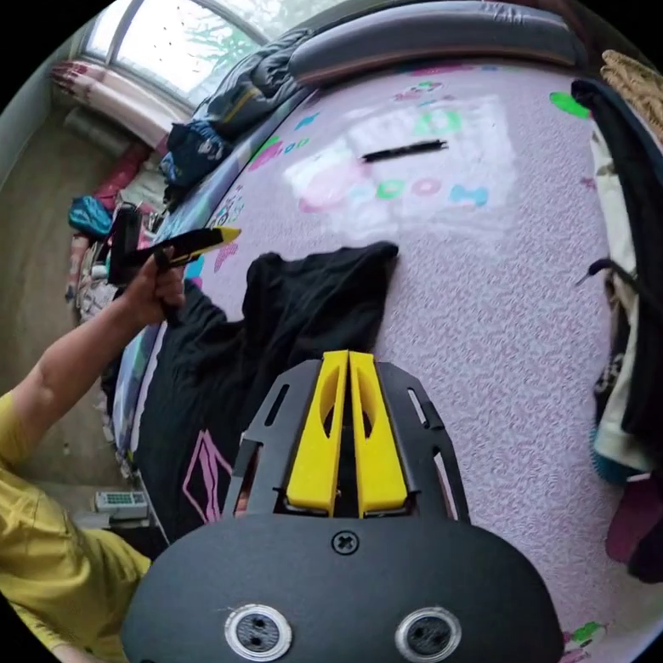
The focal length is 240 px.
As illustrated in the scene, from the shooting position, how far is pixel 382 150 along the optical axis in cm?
34.7

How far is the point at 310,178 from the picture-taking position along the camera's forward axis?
0.451 m

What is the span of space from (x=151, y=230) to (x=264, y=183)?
123.8cm

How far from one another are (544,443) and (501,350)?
93 mm

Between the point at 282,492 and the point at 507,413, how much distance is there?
201 millimetres

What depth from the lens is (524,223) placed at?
0.197 metres

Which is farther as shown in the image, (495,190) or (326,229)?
(326,229)

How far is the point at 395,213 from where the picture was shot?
0.979ft

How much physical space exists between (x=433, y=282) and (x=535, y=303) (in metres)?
0.108

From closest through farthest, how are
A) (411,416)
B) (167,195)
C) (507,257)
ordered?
1. (411,416)
2. (507,257)
3. (167,195)

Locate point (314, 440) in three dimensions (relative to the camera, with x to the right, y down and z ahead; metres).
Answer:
(-0.006, 0.035, 0.071)

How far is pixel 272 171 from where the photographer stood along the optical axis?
0.588 metres

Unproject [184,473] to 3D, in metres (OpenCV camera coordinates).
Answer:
(-0.308, 0.278, 0.381)

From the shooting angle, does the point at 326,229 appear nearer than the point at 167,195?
Yes

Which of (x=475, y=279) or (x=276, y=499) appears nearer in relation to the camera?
(x=276, y=499)

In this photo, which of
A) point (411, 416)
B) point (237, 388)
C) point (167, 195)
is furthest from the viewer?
point (167, 195)

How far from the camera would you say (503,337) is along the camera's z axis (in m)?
0.186

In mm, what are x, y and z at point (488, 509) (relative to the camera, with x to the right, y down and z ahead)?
(138, 154, 143)

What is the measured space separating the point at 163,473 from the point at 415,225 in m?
0.712

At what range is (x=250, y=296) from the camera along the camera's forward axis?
35.3 centimetres

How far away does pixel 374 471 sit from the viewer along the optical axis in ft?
0.201

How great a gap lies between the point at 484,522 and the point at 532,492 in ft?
0.167

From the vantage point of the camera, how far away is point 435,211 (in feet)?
0.871
